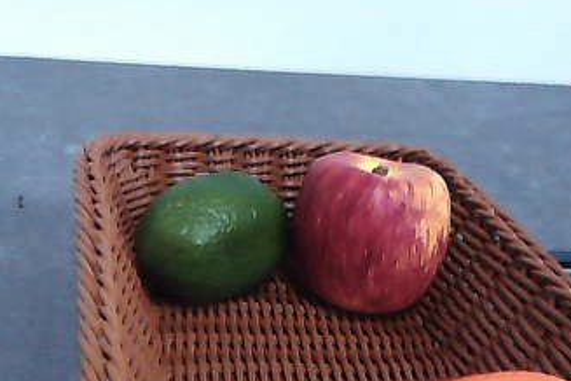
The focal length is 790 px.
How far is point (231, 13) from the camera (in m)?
0.71
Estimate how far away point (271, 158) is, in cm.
42.0
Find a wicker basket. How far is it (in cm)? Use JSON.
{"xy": [503, 306], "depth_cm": 33.8}
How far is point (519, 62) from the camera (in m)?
0.76
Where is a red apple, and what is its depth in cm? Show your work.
Pixel: (371, 224)
Edges: (355, 310), (383, 159)
Size in pixels = √((383 - 355)² + (310 - 159)²) = 154 px
Physical size ≈ 7.0 cm
Distance = focal length · physical size / size in pixels = 790 · 7.0 / 154 = 35.9 cm
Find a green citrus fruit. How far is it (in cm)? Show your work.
Pixel: (212, 233)
Edges: (137, 236), (285, 236)
Size in pixels = 285 - 137 = 148 px
Physical size ≈ 7.0 cm
Distance = focal length · physical size / size in pixels = 790 · 7.0 / 148 = 37.4 cm
